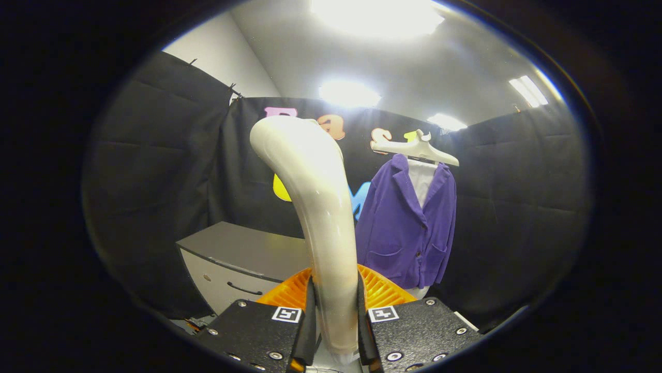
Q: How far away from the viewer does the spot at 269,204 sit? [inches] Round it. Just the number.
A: 30
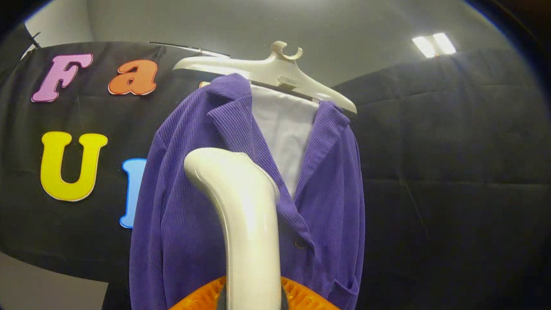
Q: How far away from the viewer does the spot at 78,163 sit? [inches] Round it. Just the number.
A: 21
